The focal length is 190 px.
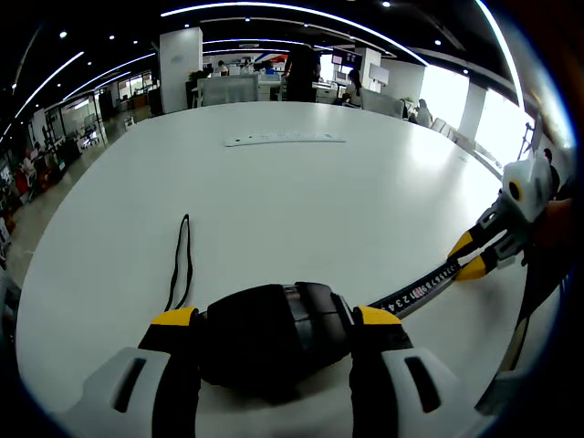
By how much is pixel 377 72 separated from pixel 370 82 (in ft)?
1.113

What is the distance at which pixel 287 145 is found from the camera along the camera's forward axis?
1.271 feet

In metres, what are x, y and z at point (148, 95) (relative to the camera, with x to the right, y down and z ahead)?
(-3.736, -3.524, 3.444)

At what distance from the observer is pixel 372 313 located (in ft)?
0.297

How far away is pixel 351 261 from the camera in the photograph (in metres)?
0.187

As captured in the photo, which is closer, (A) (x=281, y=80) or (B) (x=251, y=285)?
(B) (x=251, y=285)

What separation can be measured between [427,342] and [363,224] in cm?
16.1

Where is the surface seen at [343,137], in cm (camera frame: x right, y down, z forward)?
(16.4, -23.4, 47.4)

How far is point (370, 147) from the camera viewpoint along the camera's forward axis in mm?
444

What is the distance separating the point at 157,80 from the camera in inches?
130.11

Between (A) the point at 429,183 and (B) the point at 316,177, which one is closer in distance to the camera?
(B) the point at 316,177

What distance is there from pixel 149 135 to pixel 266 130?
1.301 feet

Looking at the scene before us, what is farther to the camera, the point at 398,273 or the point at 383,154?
the point at 383,154

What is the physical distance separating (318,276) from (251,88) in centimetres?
160.6

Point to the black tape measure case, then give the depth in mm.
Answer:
(274, 350), 61 mm

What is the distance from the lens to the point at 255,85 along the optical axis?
4.153ft

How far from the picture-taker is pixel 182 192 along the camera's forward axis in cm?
25.0

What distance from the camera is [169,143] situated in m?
0.395
